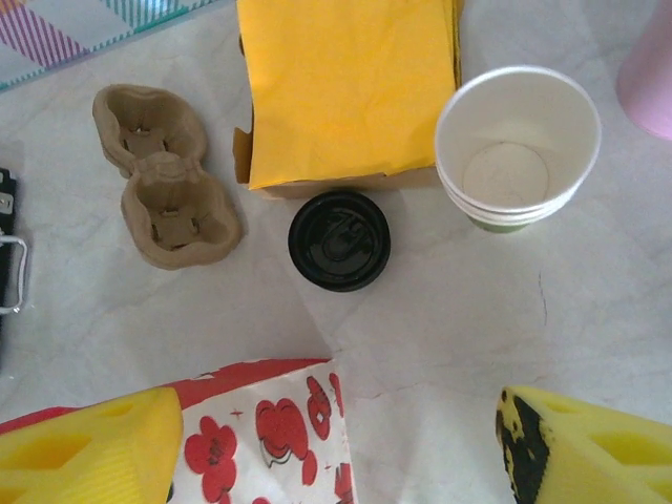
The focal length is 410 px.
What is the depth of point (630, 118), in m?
0.339
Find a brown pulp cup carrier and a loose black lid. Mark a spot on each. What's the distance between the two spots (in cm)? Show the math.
Brown pulp cup carrier: pixel (163, 173), depth ≈ 41.8 cm
Loose black lid: pixel (339, 239), depth ≈ 38.5 cm
Difference across the image ≈ 19.1 cm
Depth difference = 41.8 - 38.5 = 3.3 cm
Distance = √(difference across the image² + depth difference²) = √(19.1² + 3.3²) = 19.4 cm
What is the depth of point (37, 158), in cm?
58.7
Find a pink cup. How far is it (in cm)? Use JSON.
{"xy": [653, 74], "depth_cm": 28.9}
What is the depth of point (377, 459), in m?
0.377
